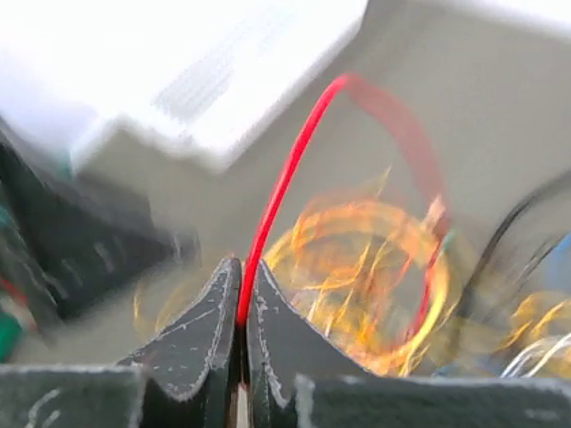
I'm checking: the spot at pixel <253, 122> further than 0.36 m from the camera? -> Yes
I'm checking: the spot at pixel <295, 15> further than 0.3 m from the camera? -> Yes
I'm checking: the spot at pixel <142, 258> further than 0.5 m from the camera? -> No
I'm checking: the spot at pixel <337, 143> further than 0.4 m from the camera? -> Yes
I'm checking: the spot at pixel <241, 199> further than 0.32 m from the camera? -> Yes
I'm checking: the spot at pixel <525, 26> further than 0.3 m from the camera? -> Yes
